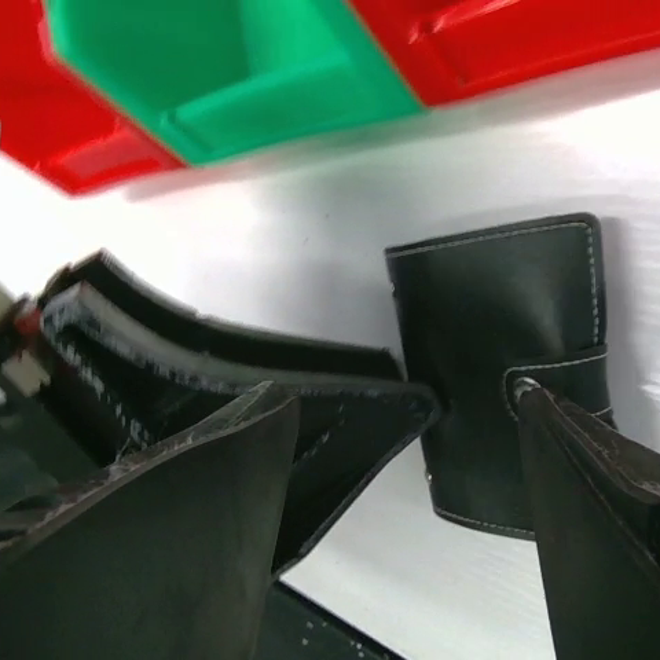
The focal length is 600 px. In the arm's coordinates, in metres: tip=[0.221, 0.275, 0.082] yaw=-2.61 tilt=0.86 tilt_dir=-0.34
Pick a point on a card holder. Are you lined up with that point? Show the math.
Card holder: at (502, 285)
Spot straight below the gripper: (509, 350)
Gap right in the picture ≈ -0.003 m
Gap up in the picture ≈ 0.020 m
Picture right, in the arm's axes = (cos(yaw), sin(yaw)) = (cos(-2.61), sin(-2.61)) = (-0.862, -0.507)
Picture up, in the arm's axes = (-sin(yaw), cos(yaw)) = (0.507, -0.862)
Move = gap right × picture right + gap up × picture up = -0.003 × (-0.862, -0.507) + 0.020 × (0.507, -0.862) = (0.013, -0.016) m
Goal = tip + move = (0.221, 0.275) + (0.013, -0.016) = (0.234, 0.259) m
Length of the move = √(0.013² + (-0.016)²) = 0.021 m
Lined up (within 0.02 m)? 0.021 ≥ 0.02, so no
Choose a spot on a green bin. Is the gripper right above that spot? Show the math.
Green bin: at (250, 55)
Spot straight below the gripper: (509, 350)
Gap right in the picture ≈ -0.137 m
Gap up in the picture ≈ 0.104 m
Picture right, in the arm's axes = (cos(yaw), sin(yaw)) = (cos(-2.61), sin(-2.61)) = (-0.862, -0.507)
Picture up, in the arm's axes = (-sin(yaw), cos(yaw)) = (0.507, -0.862)
Move = gap right × picture right + gap up × picture up = -0.137 × (-0.862, -0.507) + 0.104 × (0.507, -0.862) = (0.171, -0.020) m
Goal = tip + move = (0.221, 0.275) + (0.171, -0.020) = (0.392, 0.255) m
Length of the move = √(0.171² + (-0.020)²) = 0.172 m
Lined up (within 0.02 m)? 0.172 ≥ 0.02, so no
